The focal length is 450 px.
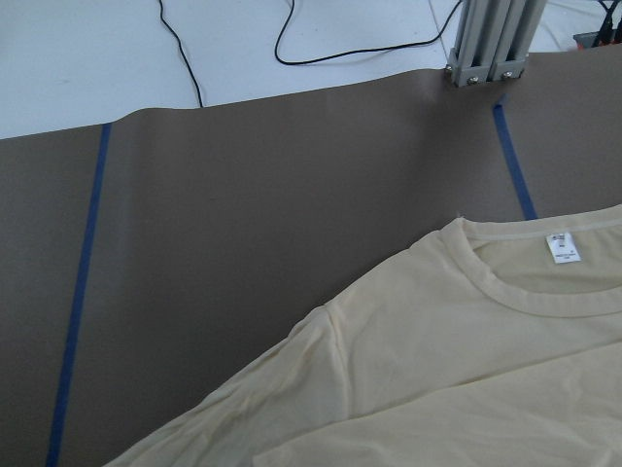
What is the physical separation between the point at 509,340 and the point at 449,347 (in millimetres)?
45

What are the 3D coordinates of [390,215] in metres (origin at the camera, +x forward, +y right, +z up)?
(0.395, 0.069, 0.015)

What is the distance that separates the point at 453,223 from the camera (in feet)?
1.243

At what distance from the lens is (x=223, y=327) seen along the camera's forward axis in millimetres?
369

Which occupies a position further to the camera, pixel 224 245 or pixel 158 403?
pixel 224 245

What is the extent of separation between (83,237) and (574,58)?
1.677 feet

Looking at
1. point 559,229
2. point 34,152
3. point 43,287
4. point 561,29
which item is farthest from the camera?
point 561,29

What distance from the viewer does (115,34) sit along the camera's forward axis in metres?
0.714

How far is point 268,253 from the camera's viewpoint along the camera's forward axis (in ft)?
1.292

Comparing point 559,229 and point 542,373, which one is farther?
point 559,229

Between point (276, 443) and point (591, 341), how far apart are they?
0.793ft

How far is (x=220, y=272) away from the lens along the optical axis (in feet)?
1.284

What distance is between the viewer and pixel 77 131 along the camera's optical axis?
487mm

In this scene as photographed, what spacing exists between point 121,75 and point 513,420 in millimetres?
664

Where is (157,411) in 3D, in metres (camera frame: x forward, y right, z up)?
(0.346, -0.119, -0.138)

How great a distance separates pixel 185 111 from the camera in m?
0.479

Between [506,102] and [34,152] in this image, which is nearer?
[506,102]

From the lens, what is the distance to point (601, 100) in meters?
0.421

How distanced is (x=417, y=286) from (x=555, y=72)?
266 mm

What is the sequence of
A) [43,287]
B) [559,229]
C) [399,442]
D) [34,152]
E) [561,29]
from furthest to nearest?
1. [561,29]
2. [34,152]
3. [43,287]
4. [559,229]
5. [399,442]

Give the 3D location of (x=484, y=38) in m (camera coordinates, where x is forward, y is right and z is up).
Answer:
(0.396, 0.152, 0.171)

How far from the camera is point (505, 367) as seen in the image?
0.329 metres

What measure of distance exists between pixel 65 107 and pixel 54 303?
376 mm
